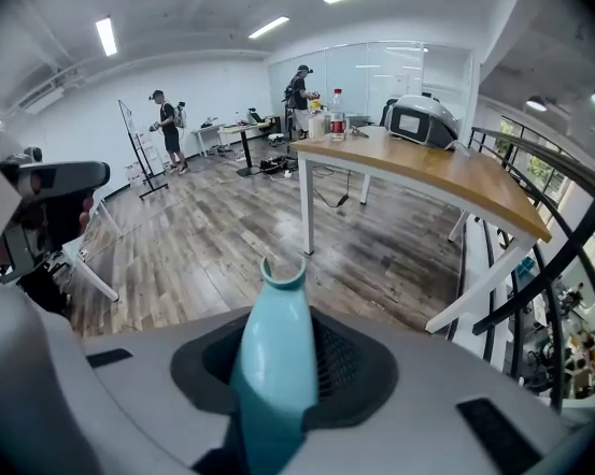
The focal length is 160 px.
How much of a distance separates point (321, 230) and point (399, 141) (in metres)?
0.897

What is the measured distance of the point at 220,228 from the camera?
151.1cm

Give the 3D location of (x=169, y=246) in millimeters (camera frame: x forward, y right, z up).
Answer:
(1346, -1251, -106)

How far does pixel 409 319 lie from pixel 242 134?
9.254ft

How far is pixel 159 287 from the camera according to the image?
1014 millimetres

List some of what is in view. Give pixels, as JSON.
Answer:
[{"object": "slim handle", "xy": [271, 325]}]

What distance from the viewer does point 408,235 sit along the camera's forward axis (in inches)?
51.12

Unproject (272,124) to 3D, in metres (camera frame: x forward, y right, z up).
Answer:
(4.583, -0.787, 3.702)

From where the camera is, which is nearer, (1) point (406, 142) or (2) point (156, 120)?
(1) point (406, 142)

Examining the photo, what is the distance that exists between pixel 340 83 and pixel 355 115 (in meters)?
1.197

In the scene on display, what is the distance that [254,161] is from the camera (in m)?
3.036

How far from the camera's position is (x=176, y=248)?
1321 millimetres

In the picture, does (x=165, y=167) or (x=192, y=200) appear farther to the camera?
(x=165, y=167)

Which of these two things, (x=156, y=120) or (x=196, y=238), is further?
(x=156, y=120)

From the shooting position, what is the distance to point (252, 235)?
4.614 ft

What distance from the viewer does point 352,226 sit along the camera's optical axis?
4.694 feet

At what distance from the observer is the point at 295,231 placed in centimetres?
141.6

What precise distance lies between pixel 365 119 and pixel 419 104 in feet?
10.619
